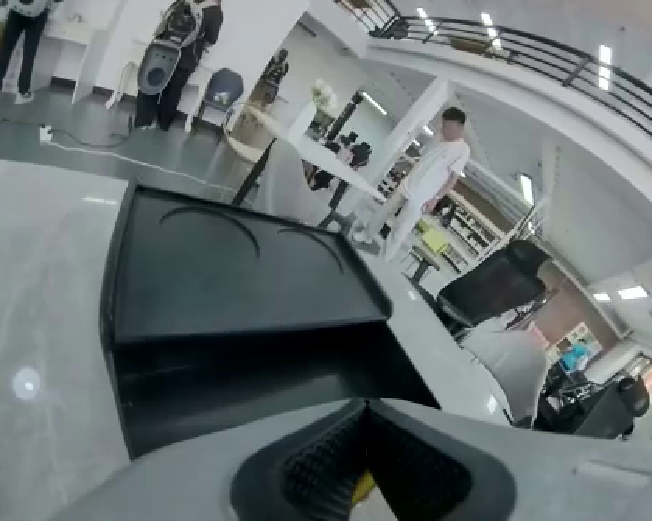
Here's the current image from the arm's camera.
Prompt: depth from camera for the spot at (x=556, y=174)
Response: The camera is 255.4 centimetres from the spot at (x=556, y=174).

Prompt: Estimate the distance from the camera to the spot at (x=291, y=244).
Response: Its depth is about 25.1 centimetres.

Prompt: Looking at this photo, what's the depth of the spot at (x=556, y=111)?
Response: Roughly 151.2 centimetres from the viewpoint.

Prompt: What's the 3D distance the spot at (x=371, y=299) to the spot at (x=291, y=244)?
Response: Around 10.6 centimetres, point to point.

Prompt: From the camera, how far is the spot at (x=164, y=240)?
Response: Roughly 16.3 centimetres.

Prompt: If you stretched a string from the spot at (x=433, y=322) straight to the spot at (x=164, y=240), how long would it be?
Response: Approximately 49.3 centimetres.

